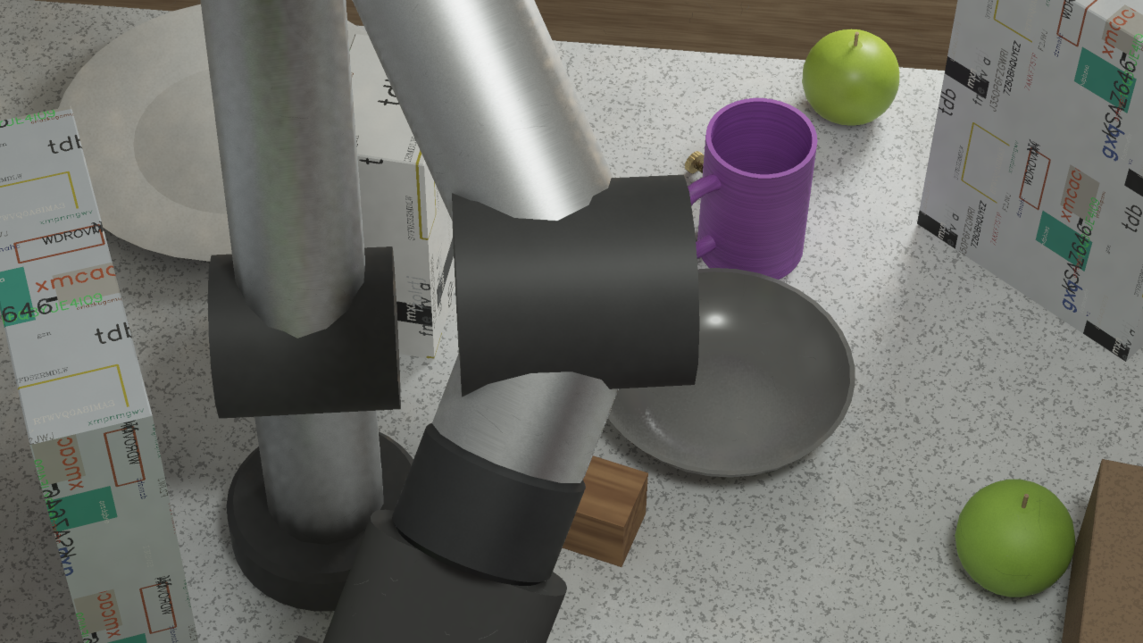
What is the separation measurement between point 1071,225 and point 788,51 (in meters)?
0.606

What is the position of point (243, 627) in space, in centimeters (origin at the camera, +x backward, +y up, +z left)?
(-129.9, -16.6, 17.9)

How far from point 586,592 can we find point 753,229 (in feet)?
0.822

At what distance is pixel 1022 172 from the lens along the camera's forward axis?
1393 millimetres

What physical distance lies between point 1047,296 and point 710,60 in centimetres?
28.9

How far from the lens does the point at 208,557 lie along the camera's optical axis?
1.328 meters

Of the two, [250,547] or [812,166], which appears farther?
[812,166]

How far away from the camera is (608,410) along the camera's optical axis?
0.929 metres

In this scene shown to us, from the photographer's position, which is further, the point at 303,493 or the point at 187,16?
the point at 187,16

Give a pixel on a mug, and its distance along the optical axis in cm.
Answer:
[753, 204], 140.4 cm

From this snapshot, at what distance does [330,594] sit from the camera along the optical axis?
1289 mm

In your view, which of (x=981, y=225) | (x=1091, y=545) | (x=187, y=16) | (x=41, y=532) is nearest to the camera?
(x=1091, y=545)

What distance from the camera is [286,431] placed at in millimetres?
1217

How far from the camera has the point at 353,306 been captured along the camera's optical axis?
1165mm

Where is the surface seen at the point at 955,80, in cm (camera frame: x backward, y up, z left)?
(-138.8, 14.0, -22.4)

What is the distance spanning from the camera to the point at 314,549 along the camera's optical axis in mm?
1290

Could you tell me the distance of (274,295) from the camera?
1.146m

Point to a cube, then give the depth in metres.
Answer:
(608, 512), 1.303 metres

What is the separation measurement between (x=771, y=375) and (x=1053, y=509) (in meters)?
0.200
